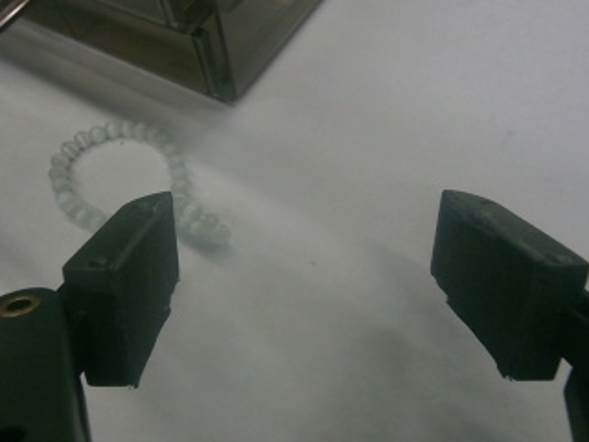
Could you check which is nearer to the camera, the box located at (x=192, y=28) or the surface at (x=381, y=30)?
the box located at (x=192, y=28)
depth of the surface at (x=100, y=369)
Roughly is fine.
7 cm
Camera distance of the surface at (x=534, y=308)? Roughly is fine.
7 cm
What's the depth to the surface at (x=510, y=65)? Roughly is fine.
16 cm
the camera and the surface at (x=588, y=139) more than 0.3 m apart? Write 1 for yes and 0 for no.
0
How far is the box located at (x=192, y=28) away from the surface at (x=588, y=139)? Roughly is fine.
13 cm
